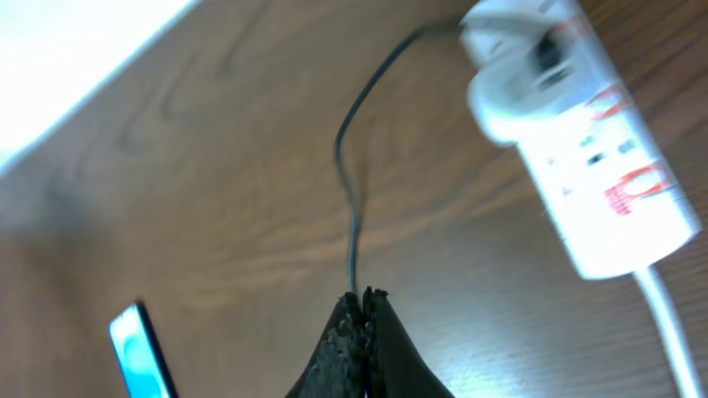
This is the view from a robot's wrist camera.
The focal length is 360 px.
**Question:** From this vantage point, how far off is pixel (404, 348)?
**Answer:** 6.8 cm.

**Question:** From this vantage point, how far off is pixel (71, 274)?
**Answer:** 52.7 cm.

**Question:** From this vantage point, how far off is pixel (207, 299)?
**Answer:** 40.4 cm.

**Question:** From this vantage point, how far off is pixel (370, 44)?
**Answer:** 32.4 cm.

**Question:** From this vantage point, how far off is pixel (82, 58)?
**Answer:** 45.4 cm.

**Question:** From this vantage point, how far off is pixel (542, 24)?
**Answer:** 23.8 cm.

